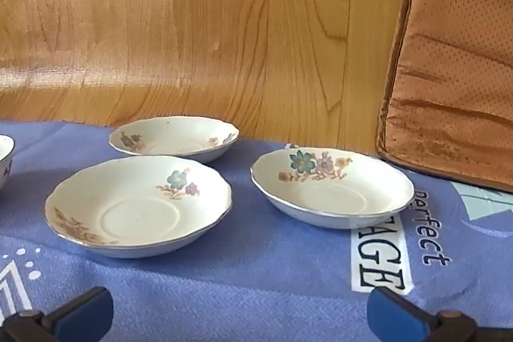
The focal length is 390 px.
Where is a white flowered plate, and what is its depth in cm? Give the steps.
Position in the image: (134, 207)
Edges: (44, 214), (231, 200)
Apparent size = sqrt((231 - 44)^2 + (214 - 200)^2) = 188 px
Real size ≈ 11.4 cm
Distance = focal length * real size / apparent size = 390 * 11.4 / 188 = 23.6 cm
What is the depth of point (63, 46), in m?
0.471
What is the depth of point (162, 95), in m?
0.448
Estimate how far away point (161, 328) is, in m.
0.168
